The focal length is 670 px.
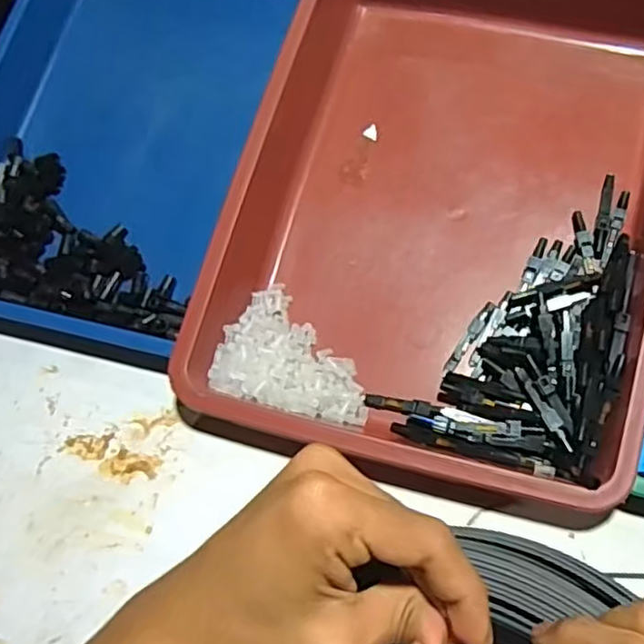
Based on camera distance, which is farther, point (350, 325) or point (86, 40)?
point (86, 40)

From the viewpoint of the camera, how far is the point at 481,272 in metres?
0.428

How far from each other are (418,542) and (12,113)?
1.558 feet

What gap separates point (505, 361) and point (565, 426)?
53 millimetres

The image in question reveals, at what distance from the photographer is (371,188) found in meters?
0.468

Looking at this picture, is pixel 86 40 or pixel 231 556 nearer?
pixel 231 556

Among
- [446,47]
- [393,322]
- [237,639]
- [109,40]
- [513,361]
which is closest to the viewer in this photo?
[237,639]

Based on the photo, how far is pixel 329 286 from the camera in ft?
1.481

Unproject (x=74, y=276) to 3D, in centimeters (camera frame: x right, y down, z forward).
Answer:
(-16.6, -3.0, 48.9)

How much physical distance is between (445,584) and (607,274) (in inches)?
9.74

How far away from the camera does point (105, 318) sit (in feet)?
1.545

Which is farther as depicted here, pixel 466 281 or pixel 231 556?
pixel 466 281

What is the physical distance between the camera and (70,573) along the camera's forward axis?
1.213 ft

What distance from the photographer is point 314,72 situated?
18.80 inches

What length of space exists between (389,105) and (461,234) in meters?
0.113

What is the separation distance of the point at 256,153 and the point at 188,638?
29.7 centimetres

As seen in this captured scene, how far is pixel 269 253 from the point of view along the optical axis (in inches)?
18.00

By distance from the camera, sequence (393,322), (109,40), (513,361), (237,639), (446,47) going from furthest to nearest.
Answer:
(109,40) → (446,47) → (393,322) → (513,361) → (237,639)

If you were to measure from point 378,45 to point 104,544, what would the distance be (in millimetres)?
379

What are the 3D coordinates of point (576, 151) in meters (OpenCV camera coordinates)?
(0.175, -0.115, 0.439)

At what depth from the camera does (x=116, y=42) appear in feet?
1.760

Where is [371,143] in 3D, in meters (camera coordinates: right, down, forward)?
(0.039, -0.125, 0.478)

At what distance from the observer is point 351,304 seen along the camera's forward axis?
444 millimetres
